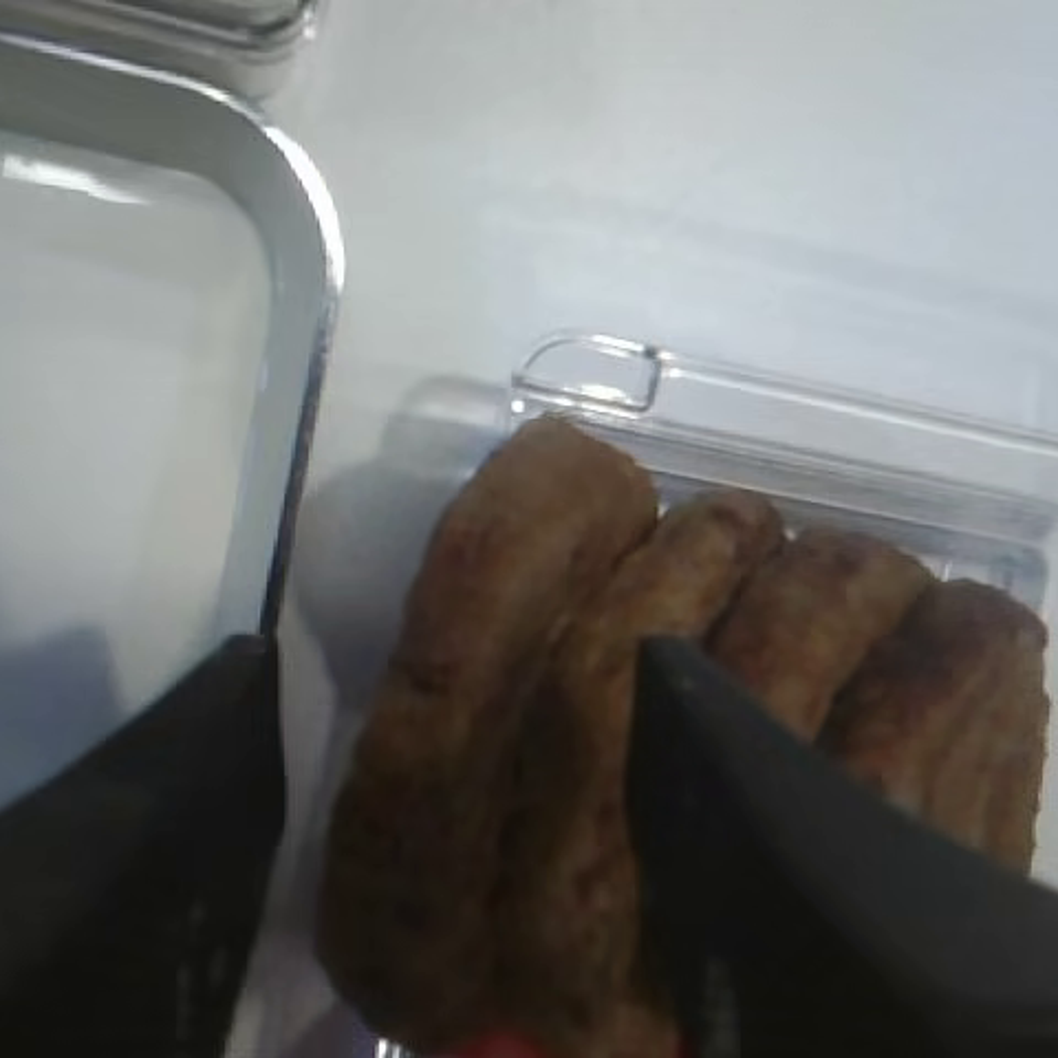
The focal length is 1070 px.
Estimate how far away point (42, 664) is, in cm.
19.3
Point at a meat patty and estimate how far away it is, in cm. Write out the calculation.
Pixel: (814, 611)
Endpoints: (757, 573), (865, 653)
Size in the image = sqrt((865 - 757)**2 + (653 - 573)**2) = 134 px
True size ~ 1.9 cm
Depth = focal length * true size / size in the image = 1070 * 1.9 / 134 = 15.2 cm
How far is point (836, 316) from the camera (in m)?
0.214
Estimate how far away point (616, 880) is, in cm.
13.9
